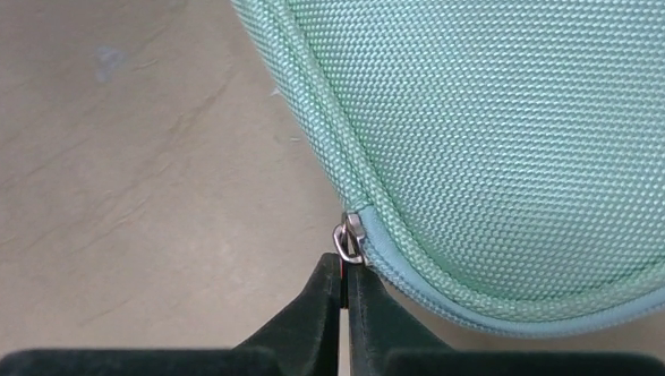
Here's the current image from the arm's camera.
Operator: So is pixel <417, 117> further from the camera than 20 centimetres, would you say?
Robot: no
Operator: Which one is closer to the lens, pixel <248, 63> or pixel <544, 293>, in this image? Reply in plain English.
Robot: Between pixel <248, 63> and pixel <544, 293>, the one that comes first in depth is pixel <544, 293>.
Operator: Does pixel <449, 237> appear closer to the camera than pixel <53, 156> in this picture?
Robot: yes
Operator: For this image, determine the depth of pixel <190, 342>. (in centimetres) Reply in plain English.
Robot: In this image, the depth of pixel <190, 342> is roughly 22.4 centimetres.
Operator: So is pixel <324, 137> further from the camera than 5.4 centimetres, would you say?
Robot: yes
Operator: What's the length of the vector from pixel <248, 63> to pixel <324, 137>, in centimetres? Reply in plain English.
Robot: The distance from pixel <248, 63> to pixel <324, 137> is 11.4 centimetres.
